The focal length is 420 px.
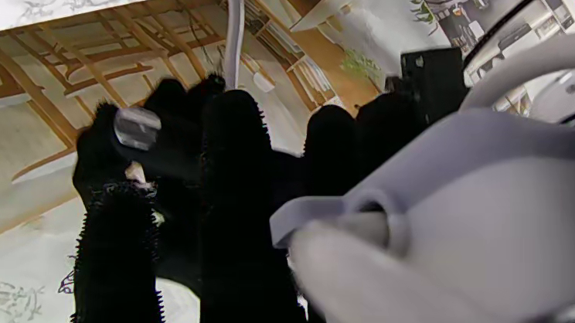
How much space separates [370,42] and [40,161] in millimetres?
908

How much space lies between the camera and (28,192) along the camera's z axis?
62.9 centimetres

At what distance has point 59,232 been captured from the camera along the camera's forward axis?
2.046ft

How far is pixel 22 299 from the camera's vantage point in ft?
1.896

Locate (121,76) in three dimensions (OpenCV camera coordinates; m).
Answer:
(-0.284, -0.150, 0.777)

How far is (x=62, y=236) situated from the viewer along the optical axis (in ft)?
2.048

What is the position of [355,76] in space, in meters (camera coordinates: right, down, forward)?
(0.185, -0.226, 1.104)

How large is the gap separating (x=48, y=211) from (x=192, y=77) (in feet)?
1.107

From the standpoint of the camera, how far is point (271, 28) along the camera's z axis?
3.433 ft

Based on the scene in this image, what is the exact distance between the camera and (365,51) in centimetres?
119.5

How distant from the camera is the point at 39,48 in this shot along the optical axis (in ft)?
2.449

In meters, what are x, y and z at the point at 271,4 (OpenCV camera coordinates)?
(-0.040, -0.419, 1.112)

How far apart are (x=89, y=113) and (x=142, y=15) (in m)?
0.287

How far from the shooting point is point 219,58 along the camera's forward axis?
903 millimetres

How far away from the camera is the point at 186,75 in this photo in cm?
83.8
